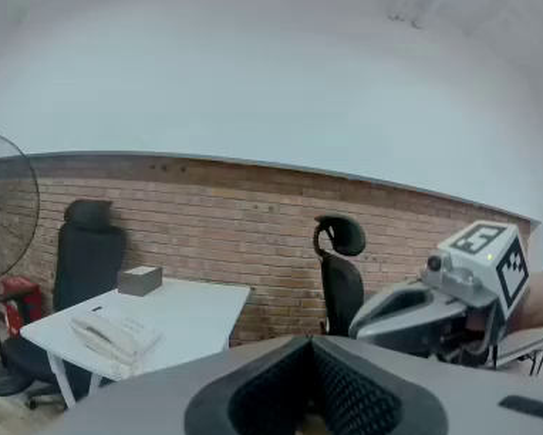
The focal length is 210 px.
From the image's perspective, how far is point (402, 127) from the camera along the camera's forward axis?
112.4 centimetres

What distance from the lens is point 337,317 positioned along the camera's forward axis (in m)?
0.905

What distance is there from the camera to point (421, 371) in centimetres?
5.6

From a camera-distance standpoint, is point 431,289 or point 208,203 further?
point 208,203

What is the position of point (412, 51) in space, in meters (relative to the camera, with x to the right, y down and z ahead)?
(0.966, -1.232, 1.131)

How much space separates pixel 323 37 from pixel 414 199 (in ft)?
4.024

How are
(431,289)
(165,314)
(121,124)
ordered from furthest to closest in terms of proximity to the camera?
(121,124)
(165,314)
(431,289)

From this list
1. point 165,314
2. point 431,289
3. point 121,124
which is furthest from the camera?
point 121,124

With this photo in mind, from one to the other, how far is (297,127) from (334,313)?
98.2 cm

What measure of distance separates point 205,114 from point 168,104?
236 mm

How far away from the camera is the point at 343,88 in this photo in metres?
1.120

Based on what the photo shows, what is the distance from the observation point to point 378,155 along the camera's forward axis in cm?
112.1

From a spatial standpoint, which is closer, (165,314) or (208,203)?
(165,314)

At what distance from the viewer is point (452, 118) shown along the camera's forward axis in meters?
1.130

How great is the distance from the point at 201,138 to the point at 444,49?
1.960 metres

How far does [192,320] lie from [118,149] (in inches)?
40.42

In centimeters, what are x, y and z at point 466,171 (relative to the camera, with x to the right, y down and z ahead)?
(135.9, -35.2, 113.0)

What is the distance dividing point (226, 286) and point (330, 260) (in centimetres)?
67.2

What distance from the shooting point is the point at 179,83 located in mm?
1114

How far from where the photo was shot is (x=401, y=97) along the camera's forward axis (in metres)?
1.125

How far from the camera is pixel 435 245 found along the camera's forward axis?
1230mm

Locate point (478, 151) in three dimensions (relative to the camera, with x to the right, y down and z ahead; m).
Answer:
(1.515, -0.528, 1.132)

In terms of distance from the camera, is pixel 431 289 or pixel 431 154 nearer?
pixel 431 289
